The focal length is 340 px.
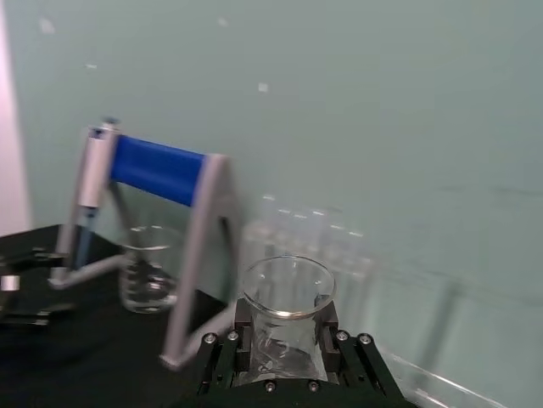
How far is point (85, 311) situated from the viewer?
0.52m

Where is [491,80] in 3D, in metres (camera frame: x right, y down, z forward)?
(0.210, -0.117, 0.312)

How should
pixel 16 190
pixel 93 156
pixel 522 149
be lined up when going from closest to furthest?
pixel 522 149 < pixel 93 156 < pixel 16 190

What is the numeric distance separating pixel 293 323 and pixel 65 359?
0.42 metres

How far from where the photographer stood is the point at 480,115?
1.059ft

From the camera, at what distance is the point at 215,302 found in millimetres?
585

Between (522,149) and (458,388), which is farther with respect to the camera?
(458,388)

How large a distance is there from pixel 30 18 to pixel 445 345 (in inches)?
41.36

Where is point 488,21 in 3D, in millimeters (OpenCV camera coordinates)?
(202, -169, 306)

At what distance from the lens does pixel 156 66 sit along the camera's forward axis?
575mm

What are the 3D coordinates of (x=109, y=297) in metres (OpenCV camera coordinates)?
(-0.270, 0.157, 0.563)

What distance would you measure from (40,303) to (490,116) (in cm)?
66.1

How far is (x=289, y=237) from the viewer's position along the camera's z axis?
0.42 m

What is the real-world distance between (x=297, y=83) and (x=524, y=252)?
0.31 m

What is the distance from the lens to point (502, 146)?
318 millimetres

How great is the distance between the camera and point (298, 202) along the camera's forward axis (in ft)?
1.52

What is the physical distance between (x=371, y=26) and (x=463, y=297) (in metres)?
0.31

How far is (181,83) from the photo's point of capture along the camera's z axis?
1.800ft

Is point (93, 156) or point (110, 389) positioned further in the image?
point (93, 156)

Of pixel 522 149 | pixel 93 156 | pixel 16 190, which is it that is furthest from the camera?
pixel 16 190

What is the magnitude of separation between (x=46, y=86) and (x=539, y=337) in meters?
1.03

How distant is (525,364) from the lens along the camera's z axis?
34.4 centimetres
